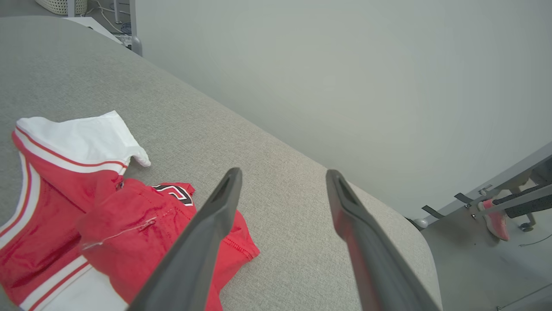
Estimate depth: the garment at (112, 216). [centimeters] It's about 17.3 centimeters away.
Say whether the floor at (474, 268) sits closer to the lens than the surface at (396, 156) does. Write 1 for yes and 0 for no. 0
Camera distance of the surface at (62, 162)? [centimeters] About 23.7 centimeters from the camera.
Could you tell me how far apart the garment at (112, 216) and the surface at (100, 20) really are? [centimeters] It's about 162.0 centimeters.
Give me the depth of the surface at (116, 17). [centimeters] The depth is 123.2 centimeters.
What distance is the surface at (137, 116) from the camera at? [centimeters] Depth: 35.4 centimeters.
